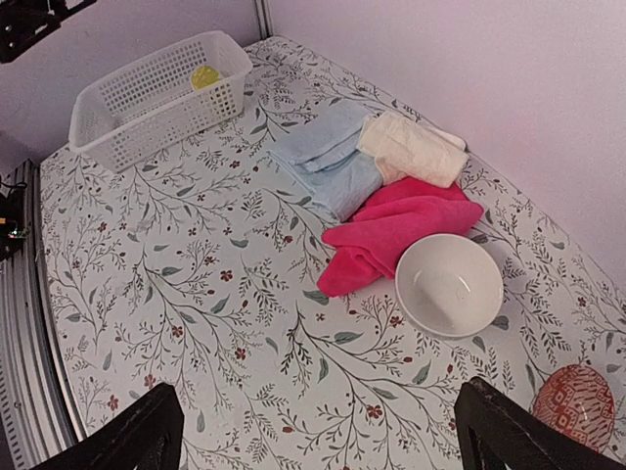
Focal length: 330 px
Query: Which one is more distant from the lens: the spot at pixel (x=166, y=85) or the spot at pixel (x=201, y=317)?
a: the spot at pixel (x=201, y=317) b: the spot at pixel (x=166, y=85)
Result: b
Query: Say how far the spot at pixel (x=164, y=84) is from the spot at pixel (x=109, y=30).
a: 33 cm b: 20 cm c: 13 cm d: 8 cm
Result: b
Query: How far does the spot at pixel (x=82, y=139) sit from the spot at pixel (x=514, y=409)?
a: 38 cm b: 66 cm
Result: b
